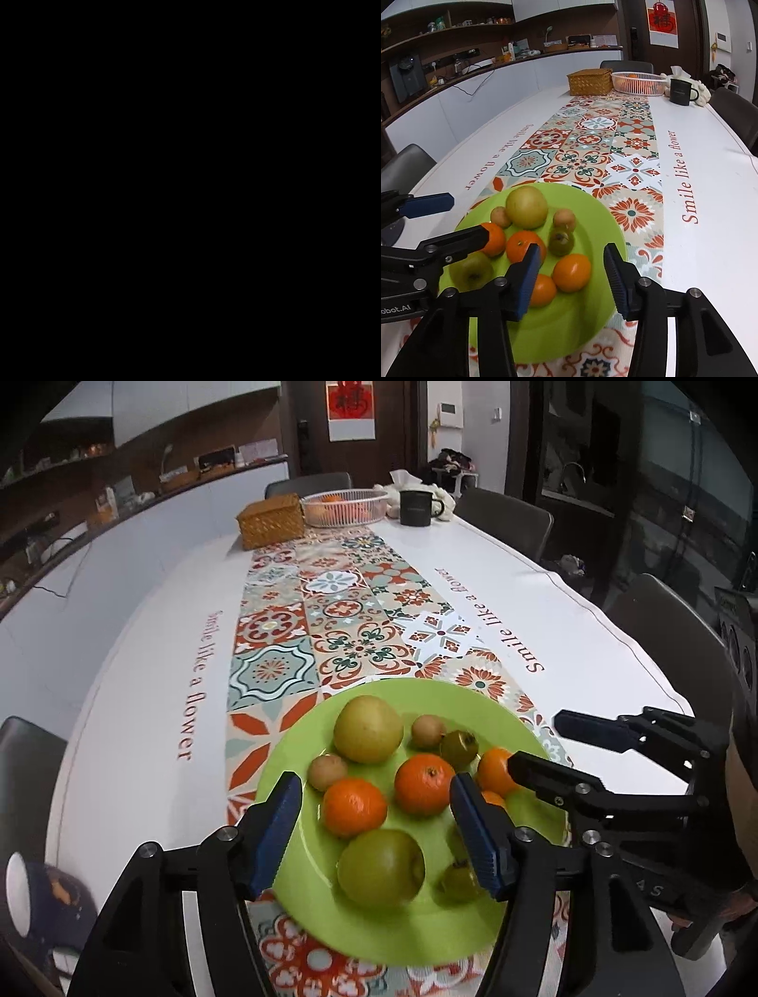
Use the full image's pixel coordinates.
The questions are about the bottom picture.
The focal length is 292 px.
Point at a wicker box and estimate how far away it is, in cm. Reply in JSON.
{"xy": [271, 520], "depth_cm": 56.1}
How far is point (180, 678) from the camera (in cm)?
30.0
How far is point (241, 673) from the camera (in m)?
0.299
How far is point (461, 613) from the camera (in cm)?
36.2
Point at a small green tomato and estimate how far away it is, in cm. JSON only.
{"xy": [458, 747], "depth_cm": 19.0}
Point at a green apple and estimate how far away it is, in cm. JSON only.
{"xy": [381, 868], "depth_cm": 12.7}
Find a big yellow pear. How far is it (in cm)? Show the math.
Position in the image: (368, 729)
Endpoints: (353, 762), (383, 700)
Size in pixels = √((383 − 353)² + (762 − 700)²) = 69 px
Physical size ≈ 4.8 cm
Distance from the camera = focal length × physical size / size in pixels = 292 × 4.8 / 69 = 20.3 cm
